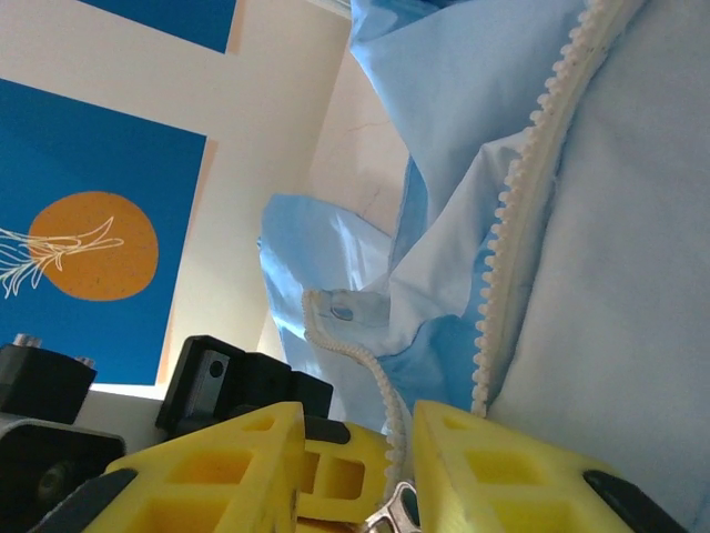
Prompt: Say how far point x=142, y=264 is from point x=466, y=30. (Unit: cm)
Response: 55.1

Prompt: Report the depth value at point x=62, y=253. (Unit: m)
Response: 0.580

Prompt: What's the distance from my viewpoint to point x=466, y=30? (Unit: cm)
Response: 22.3

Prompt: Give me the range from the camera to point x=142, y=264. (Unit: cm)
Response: 62.2

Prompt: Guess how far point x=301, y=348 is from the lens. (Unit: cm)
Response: 45.8

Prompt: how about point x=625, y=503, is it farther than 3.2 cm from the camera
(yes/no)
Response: yes

